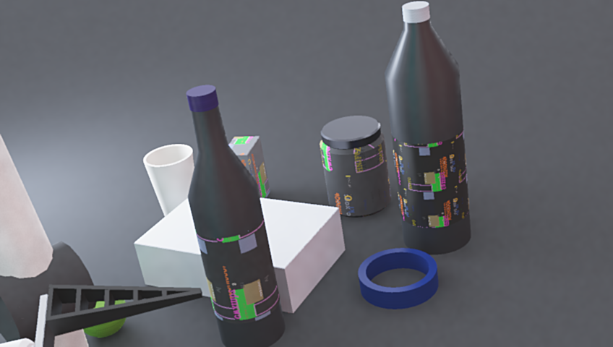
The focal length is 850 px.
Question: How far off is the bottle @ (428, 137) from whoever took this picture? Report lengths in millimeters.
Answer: about 1005 mm

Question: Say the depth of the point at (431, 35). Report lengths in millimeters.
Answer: about 979 mm

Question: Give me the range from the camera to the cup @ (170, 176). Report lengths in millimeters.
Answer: about 1209 mm

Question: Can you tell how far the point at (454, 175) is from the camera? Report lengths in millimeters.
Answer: about 1034 mm

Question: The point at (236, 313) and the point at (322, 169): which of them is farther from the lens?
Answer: the point at (322, 169)

